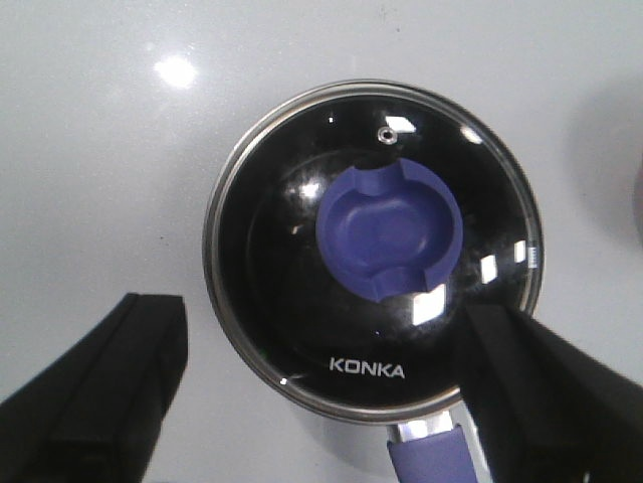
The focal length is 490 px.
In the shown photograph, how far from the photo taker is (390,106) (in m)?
0.26

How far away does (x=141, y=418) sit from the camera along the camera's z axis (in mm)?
80

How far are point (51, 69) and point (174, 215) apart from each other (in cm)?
13.6

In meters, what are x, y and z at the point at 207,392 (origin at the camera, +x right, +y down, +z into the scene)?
(-0.075, 0.113, 0.322)

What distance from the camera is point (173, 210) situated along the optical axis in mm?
338

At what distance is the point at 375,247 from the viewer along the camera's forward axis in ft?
0.67

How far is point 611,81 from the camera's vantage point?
1.195 ft

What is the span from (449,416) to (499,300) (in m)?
0.06

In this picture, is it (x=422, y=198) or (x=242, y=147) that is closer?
(x=422, y=198)

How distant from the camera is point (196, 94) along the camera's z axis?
350 mm

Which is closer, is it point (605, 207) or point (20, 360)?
point (20, 360)

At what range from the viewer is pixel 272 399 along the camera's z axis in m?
0.32

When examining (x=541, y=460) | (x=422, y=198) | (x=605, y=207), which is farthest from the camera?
(x=605, y=207)

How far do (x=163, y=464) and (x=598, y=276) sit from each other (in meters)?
0.31

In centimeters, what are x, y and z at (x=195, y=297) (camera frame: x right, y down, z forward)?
(-8.5, 5.2, 33.0)

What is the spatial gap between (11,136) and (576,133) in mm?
396

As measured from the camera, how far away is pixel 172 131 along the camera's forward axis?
1.134 ft

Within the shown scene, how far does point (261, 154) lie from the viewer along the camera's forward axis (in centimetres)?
25.4

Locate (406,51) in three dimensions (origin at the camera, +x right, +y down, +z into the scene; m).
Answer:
(0.061, -0.121, 0.359)

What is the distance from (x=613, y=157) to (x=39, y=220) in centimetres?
40.1

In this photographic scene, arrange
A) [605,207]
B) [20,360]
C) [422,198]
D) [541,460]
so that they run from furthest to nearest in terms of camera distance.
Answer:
[605,207]
[20,360]
[422,198]
[541,460]

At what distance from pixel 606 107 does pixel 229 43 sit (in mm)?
277
